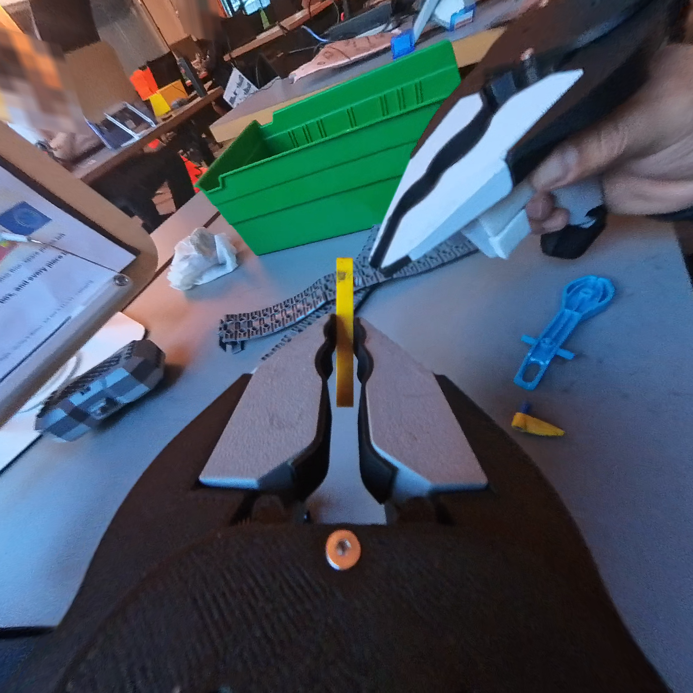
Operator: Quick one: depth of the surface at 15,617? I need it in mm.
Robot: The camera is 188 mm from the surface at 15,617.
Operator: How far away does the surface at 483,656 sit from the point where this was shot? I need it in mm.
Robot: Its depth is about 39 mm.
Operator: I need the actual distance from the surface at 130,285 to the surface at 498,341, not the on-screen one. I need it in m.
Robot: That's roughly 0.350 m.
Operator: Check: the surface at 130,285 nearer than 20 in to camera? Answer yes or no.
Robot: yes
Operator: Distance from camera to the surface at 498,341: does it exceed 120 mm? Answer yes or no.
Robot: yes
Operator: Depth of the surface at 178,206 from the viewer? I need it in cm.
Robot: The camera is 223.8 cm from the surface at 178,206.
